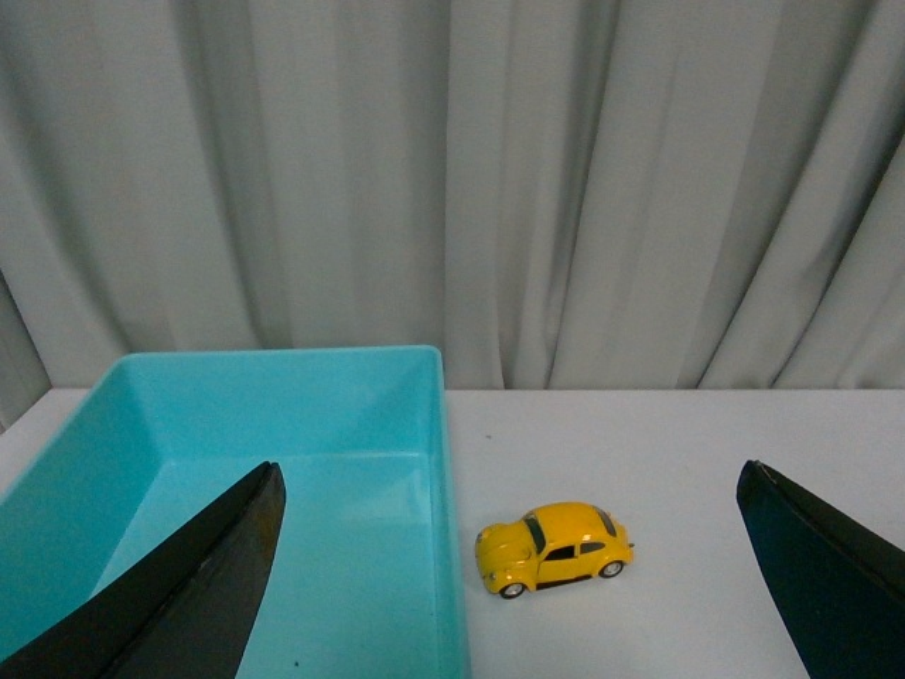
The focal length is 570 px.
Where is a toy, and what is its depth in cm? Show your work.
Pixel: (553, 548)
Opposite edges: (477, 563), (625, 531)
Size in pixels = sqrt((625 - 477)**2 + (563 - 531)**2) = 151 px
Physical size ~ 10.3 cm
Depth = focal length * physical size / size in pixels = 570 * 10.3 / 151 = 38.9 cm
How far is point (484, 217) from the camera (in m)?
0.45
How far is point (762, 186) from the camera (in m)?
0.47
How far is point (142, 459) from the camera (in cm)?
43.1
